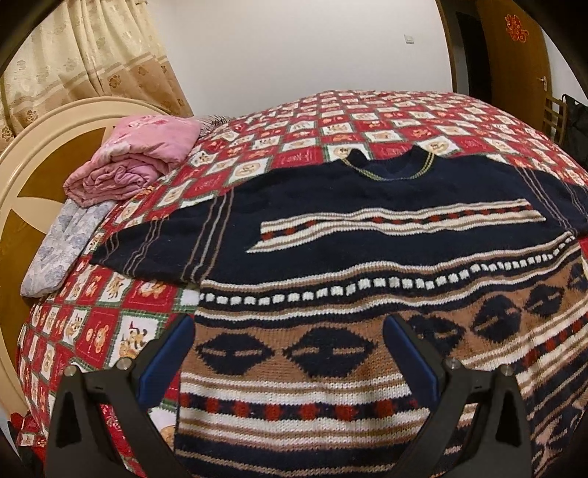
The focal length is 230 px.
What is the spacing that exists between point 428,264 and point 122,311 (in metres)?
0.356

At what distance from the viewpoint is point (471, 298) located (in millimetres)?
135

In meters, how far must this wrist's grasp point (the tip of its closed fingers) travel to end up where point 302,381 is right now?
0.053

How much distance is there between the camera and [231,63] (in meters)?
1.304

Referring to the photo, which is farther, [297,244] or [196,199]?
[196,199]

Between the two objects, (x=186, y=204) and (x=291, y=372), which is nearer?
(x=291, y=372)

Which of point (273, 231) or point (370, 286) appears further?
point (273, 231)

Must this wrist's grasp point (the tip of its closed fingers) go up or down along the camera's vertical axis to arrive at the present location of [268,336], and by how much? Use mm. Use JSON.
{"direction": "down", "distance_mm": 31}

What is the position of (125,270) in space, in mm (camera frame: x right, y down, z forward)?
(-257, 31, 289)

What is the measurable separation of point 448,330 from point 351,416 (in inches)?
3.61

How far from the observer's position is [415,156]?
0.287 meters

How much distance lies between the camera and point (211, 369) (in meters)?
0.151

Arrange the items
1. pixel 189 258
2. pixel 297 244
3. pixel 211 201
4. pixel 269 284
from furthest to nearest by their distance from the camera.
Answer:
pixel 211 201, pixel 189 258, pixel 297 244, pixel 269 284

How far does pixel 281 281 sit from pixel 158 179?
0.633m

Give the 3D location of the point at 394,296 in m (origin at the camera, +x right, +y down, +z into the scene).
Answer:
(0.082, 0.035, 0.156)

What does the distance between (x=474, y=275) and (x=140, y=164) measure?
2.708 ft

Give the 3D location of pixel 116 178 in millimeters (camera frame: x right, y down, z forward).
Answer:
(-556, -235, 546)

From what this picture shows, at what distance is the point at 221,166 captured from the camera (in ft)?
1.637

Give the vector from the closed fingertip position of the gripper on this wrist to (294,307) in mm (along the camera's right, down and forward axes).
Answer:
(6, 10, 46)

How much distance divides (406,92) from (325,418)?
1342 mm

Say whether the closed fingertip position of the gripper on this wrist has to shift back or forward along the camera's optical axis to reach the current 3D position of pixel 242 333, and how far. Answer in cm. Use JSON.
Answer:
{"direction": "forward", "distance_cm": 4.0}

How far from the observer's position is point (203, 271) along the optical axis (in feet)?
0.760

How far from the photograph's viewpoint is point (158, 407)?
138mm

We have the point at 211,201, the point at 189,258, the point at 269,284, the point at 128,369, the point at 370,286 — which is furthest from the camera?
the point at 211,201

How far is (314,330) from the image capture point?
0.156 metres

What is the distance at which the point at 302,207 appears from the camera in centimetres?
26.8

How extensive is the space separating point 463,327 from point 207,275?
240 millimetres
